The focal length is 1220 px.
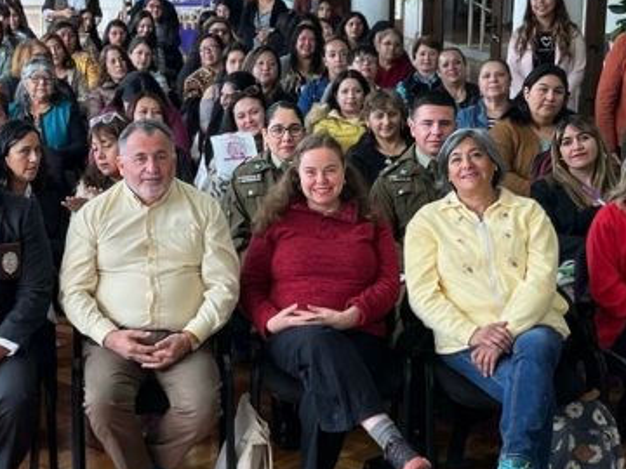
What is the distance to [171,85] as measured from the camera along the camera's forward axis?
30.0 ft

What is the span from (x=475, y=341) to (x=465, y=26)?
11424mm

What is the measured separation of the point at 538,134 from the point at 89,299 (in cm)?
211

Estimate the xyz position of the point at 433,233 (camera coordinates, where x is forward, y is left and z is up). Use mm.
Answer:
(3776, -367, 2)

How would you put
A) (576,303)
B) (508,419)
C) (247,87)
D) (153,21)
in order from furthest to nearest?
(153,21) → (247,87) → (576,303) → (508,419)

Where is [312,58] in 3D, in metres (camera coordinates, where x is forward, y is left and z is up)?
(7.47, 0.01, 1.08)

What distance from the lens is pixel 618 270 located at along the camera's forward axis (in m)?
3.88

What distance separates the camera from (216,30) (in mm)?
8181

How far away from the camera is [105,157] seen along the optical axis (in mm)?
4698

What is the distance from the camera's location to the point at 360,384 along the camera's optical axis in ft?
11.5

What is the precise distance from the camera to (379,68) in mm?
7350

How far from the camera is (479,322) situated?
144 inches

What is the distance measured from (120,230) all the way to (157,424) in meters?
0.60

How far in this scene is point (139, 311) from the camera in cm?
360

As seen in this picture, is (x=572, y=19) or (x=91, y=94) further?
(x=572, y=19)

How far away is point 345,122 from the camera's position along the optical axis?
551 cm

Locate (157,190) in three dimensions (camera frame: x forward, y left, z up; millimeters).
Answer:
(3673, 472, 135)

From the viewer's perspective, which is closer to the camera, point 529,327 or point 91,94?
point 529,327

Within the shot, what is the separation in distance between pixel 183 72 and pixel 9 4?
276 centimetres

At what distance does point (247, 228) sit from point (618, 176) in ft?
4.39

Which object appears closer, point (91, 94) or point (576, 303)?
point (576, 303)

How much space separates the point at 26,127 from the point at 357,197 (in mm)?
1226

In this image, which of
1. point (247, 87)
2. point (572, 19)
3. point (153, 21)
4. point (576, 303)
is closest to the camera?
point (576, 303)
